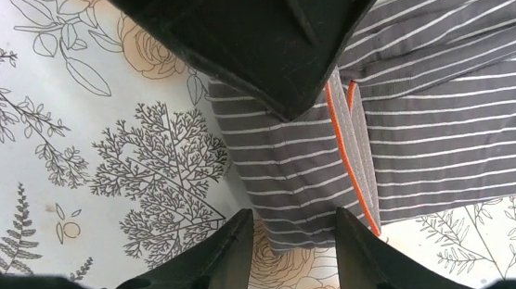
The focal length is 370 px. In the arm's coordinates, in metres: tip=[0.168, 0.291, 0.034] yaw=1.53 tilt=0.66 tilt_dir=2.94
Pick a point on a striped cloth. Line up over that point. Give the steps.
Striped cloth: at (470, 69)
Going straight down, the gripper lands at: (293, 217)
Error right in the picture ≈ 0.082 m
Error up in the picture ≈ 0.060 m
Picture right, in the arm's axes = (cos(yaw), sin(yaw)) = (cos(1.53), sin(1.53)) = (0.041, 0.999)
Picture up, in the arm's axes = (-sin(yaw), cos(yaw)) = (-0.999, 0.041)
Move = error right × picture right + error up × picture up = 0.082 × (0.041, 0.999) + 0.060 × (-0.999, 0.041) = (-0.057, 0.084) m
Target = tip + move = (0.168, 0.291) + (-0.057, 0.084) = (0.111, 0.375) m
Distance to move = √((-0.057)² + 0.084²) = 0.102 m
Already lined up (within 0.02 m)? 0.102 ≥ 0.02, so no
